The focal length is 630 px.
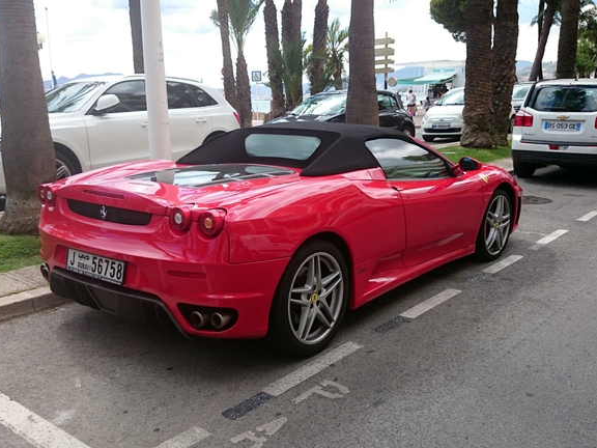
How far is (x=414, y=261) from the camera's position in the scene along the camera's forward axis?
4.88 metres

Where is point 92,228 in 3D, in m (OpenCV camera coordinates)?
(-1.24, 0.03, 3.78)

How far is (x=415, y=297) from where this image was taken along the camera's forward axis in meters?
5.12

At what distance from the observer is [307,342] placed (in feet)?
12.7

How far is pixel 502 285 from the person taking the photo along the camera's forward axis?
5399 mm

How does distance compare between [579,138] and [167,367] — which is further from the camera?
[579,138]

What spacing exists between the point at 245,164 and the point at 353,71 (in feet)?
22.0

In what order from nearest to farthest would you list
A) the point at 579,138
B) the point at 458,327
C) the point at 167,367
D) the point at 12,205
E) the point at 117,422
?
the point at 117,422 → the point at 167,367 → the point at 458,327 → the point at 12,205 → the point at 579,138

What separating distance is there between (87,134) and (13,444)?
614 cm

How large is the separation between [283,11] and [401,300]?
23.0 metres

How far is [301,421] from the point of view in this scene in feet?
10.4

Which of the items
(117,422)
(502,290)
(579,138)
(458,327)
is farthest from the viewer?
(579,138)

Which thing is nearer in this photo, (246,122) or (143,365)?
(143,365)

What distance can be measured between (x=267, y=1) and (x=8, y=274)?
2176 cm

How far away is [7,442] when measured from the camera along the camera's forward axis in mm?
2968

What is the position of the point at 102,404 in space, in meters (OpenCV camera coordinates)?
(-1.03, 0.95, 3.32)

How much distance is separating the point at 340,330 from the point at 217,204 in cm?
147

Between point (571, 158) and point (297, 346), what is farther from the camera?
point (571, 158)

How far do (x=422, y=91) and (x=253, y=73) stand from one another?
134ft

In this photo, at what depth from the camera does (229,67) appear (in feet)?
74.8

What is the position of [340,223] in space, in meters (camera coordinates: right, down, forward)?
(0.26, 0.00, 3.95)

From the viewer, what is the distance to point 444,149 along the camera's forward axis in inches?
561

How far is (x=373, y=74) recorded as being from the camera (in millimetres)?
10877
